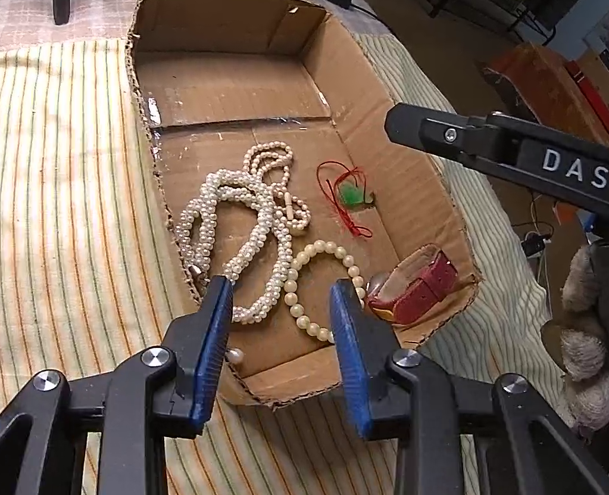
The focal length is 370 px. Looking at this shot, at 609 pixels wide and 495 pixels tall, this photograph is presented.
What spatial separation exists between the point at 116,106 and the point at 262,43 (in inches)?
5.44

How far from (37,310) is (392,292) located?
207mm

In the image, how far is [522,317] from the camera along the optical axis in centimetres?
32.6

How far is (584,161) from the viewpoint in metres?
0.080

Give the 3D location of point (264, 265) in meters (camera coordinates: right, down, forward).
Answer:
(-0.023, 0.011, 0.213)

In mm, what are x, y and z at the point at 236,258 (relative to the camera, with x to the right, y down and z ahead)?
(-37, 6, 200)

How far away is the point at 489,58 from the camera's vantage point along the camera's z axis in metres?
1.625

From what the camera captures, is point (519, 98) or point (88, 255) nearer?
point (88, 255)

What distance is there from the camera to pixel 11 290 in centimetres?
14.6

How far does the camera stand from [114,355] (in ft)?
0.539

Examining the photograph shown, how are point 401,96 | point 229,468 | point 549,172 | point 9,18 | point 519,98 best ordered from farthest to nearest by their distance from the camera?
1. point 519,98
2. point 401,96
3. point 9,18
4. point 229,468
5. point 549,172

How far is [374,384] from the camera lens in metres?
0.076

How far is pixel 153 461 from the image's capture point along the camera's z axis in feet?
0.166

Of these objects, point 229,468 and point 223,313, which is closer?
point 223,313

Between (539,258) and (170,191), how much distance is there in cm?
111.2

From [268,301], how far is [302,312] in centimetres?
2.3

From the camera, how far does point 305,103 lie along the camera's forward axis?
0.931ft

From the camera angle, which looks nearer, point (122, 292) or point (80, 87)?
point (122, 292)

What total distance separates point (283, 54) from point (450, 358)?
0.291 meters

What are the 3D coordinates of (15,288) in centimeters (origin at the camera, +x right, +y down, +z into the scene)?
(-14.9, 2.8, 14.8)

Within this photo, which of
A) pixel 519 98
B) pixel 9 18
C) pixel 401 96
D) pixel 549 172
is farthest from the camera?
pixel 519 98

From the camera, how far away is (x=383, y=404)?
72 mm

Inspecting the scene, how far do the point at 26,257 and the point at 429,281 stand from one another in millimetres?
221
